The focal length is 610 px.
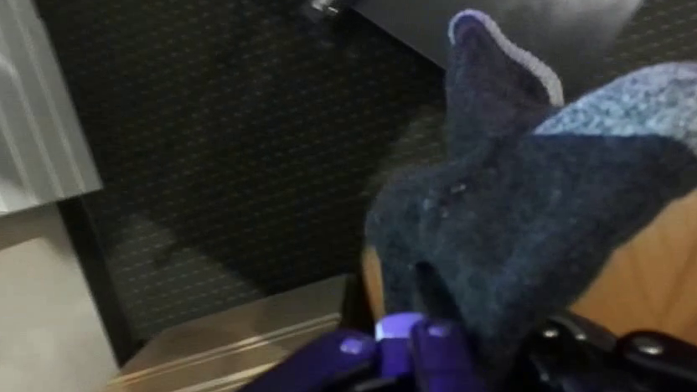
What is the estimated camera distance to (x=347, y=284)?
1138mm

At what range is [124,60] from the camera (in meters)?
1.268

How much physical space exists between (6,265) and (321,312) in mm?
520

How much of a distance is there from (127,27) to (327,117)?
1.442ft

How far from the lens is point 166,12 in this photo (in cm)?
125.3

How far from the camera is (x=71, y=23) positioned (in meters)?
1.264

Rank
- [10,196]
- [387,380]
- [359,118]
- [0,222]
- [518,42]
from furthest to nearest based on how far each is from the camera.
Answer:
[359,118]
[0,222]
[10,196]
[518,42]
[387,380]

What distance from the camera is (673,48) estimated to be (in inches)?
47.97

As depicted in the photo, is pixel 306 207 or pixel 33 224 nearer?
pixel 33 224

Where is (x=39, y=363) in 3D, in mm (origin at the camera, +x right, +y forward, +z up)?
(-512, 1007, -278)

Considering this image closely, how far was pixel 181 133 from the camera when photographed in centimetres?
127.9

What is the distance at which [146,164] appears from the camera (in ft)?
4.226

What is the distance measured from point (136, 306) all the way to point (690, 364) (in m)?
1.329

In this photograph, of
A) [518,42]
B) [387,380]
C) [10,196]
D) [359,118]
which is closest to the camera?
[387,380]

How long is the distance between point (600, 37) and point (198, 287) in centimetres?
101.3

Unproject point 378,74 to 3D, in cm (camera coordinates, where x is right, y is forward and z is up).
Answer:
(6.0, 125.0, 24.2)

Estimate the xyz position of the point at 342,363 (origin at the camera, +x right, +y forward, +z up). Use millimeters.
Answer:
(-1, 112, -31)

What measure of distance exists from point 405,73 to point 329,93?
15.8 cm

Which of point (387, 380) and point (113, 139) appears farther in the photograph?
point (113, 139)

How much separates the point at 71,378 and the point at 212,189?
44.9 centimetres

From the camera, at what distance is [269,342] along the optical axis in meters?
0.897

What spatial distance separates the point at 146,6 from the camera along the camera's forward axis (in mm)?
1254

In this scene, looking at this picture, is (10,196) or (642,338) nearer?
(642,338)
